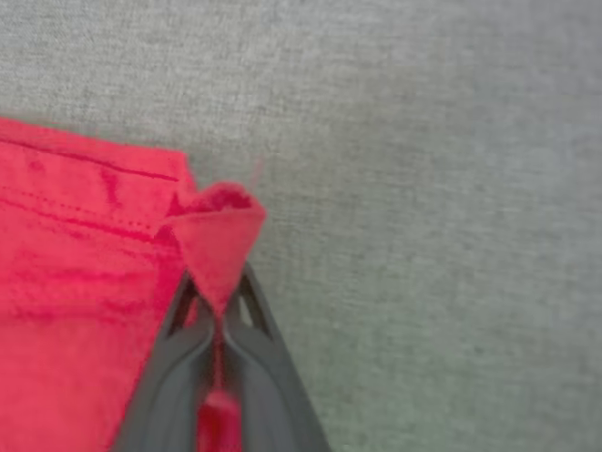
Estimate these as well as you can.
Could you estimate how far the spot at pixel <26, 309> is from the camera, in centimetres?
13.0 cm or so.
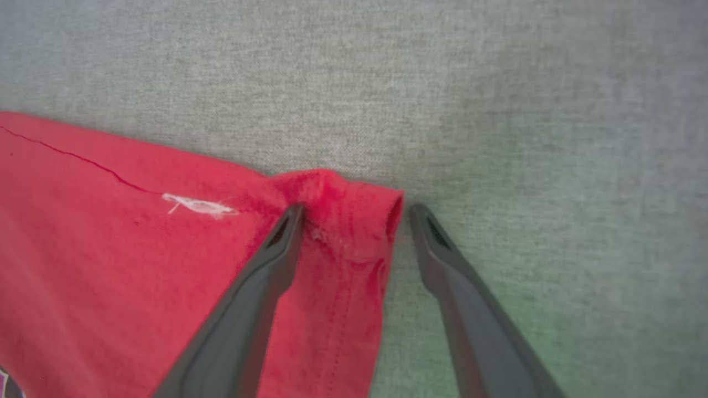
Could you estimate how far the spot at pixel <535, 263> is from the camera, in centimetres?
8.4 cm or so.
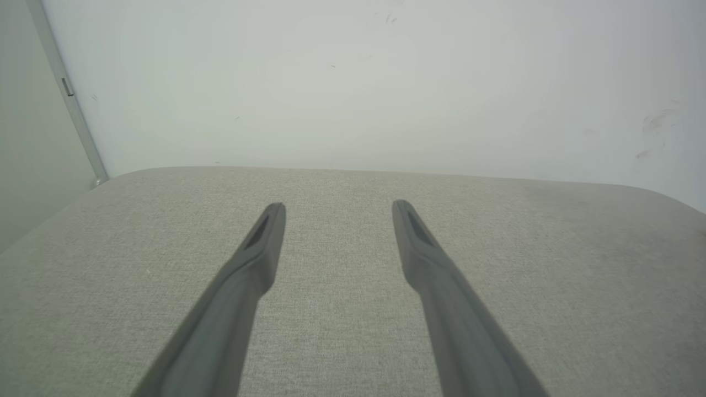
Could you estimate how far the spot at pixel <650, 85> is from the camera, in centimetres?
60.4 cm or so.
